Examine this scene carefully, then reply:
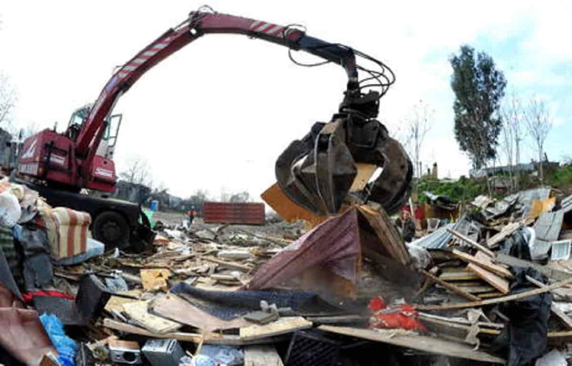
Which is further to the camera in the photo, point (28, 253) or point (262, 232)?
point (262, 232)

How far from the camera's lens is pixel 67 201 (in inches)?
328

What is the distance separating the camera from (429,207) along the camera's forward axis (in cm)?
1884

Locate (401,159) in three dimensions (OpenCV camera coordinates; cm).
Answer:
(107, -22, 411)

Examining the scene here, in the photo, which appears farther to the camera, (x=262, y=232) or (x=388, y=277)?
(x=262, y=232)

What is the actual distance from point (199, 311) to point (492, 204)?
16.4 m

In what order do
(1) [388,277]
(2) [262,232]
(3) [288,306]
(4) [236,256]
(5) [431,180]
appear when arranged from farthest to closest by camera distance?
(5) [431,180]
(2) [262,232]
(4) [236,256]
(1) [388,277]
(3) [288,306]

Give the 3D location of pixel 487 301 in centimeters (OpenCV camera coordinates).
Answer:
(219, 129, 482)

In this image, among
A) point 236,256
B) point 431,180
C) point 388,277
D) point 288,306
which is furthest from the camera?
point 431,180

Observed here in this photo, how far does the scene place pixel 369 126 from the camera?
13.8 feet

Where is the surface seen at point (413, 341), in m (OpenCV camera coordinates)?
(1.14, 1.43, 3.98)

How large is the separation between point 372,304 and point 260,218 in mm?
16507

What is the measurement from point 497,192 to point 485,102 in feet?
31.3

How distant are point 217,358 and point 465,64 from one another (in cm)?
3300

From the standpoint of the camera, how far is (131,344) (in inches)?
153

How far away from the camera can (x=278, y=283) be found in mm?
4898

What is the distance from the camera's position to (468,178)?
26.4 metres

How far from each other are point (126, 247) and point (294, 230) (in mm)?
8962

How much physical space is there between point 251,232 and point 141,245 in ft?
23.3

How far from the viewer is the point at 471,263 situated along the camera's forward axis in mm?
5992

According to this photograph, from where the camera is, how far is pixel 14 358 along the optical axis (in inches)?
133

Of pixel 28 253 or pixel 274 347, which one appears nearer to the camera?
pixel 274 347

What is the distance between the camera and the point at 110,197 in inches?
441
